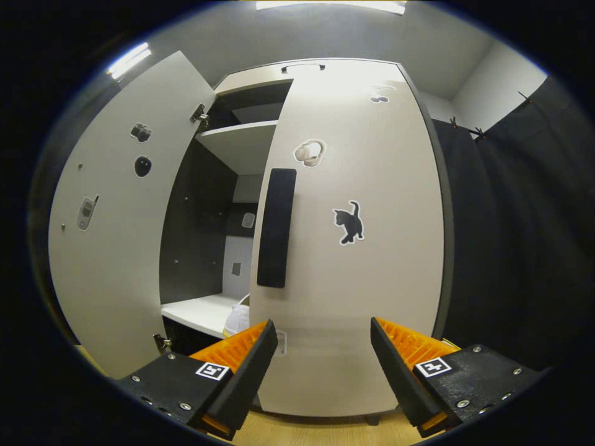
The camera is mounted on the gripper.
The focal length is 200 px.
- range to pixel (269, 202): 228 mm
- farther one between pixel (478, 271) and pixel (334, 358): pixel (478, 271)
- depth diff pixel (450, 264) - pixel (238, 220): -420 mm
